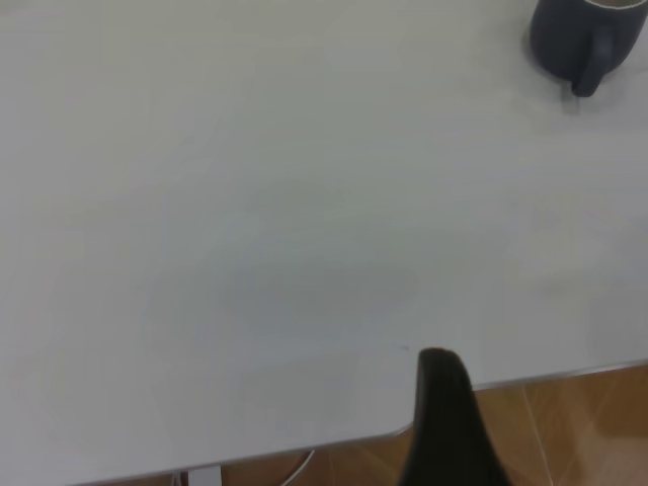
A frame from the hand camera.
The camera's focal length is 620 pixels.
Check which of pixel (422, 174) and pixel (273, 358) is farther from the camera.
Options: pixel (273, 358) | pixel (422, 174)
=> pixel (422, 174)
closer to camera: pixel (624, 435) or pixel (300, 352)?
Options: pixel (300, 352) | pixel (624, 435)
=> pixel (300, 352)
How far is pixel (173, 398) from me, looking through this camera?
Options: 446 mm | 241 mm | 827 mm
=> 446 mm
